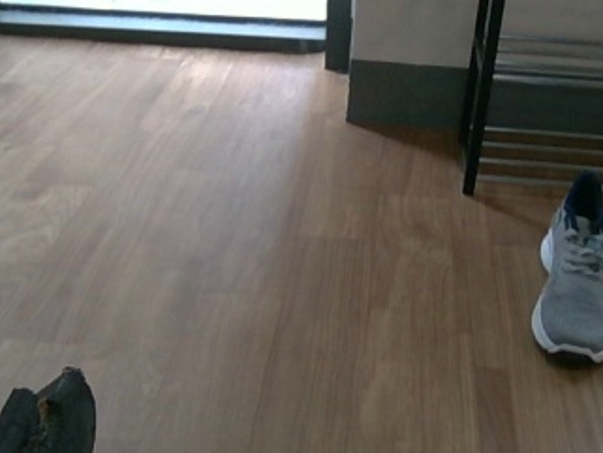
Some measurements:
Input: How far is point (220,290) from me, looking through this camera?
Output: 92.9 centimetres
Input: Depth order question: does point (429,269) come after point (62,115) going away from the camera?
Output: no
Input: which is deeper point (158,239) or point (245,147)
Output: point (245,147)
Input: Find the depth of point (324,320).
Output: 87.8 centimetres
